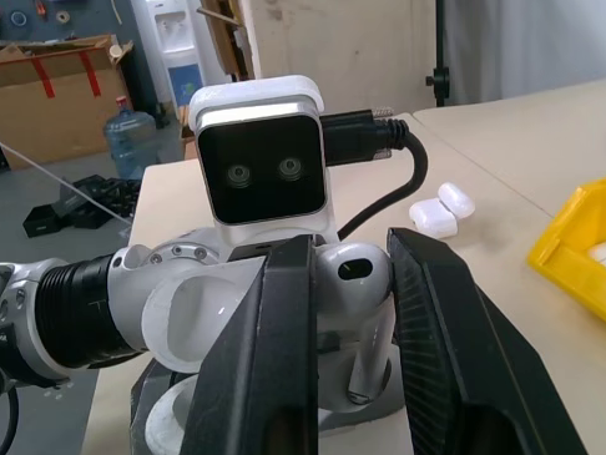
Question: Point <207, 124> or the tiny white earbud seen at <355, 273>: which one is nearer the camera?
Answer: the tiny white earbud seen at <355, 273>

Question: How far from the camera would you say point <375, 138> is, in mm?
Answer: 183 mm

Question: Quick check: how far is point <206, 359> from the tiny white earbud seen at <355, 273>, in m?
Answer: 0.036 m

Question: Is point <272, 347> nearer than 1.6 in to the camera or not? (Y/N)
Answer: N

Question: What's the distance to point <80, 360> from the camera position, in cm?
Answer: 26.7 cm

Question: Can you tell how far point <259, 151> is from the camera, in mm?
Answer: 164 mm

